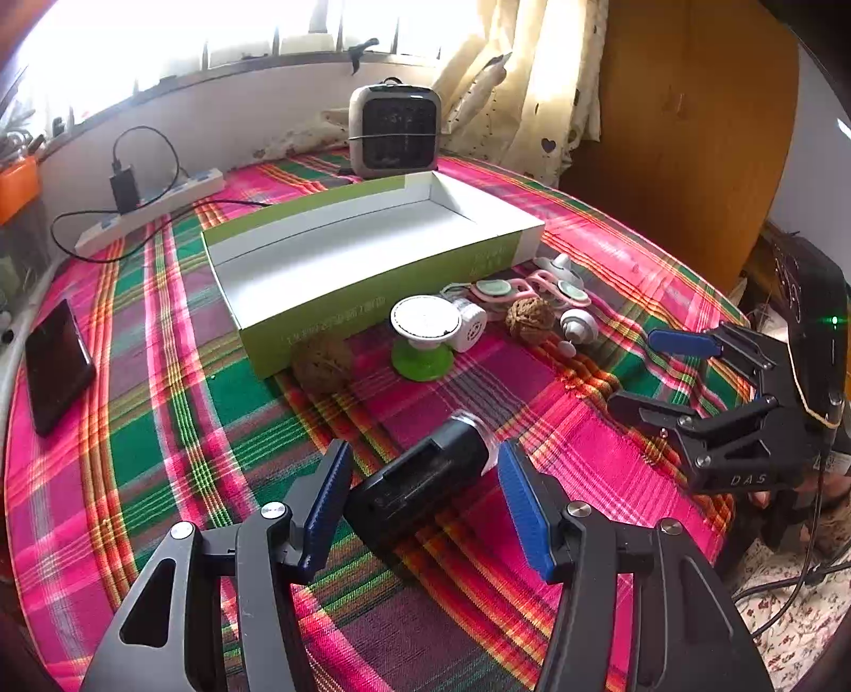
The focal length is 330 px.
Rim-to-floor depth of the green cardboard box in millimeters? 35 mm.
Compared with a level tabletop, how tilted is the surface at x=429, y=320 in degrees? 0 deg.
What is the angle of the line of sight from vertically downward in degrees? 45 deg.
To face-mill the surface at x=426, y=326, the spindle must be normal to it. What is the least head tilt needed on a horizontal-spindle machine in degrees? 90 deg.
